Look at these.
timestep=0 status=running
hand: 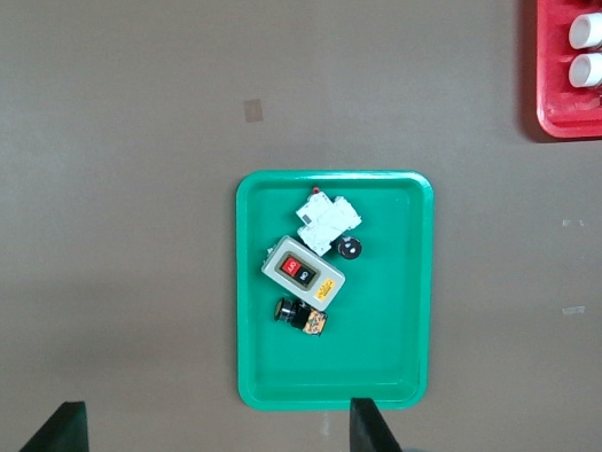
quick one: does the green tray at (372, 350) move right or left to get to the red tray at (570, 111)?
Right
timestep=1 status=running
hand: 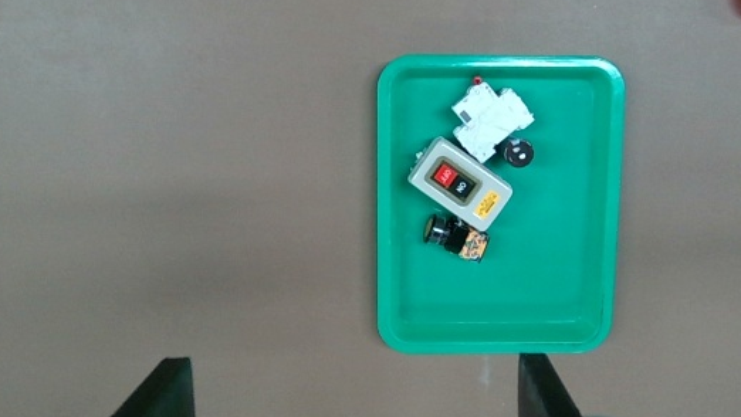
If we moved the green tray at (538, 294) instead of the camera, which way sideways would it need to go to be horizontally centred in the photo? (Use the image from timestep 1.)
Left
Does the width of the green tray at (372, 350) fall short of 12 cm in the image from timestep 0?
No
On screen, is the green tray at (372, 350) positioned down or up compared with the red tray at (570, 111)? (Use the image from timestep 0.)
Down
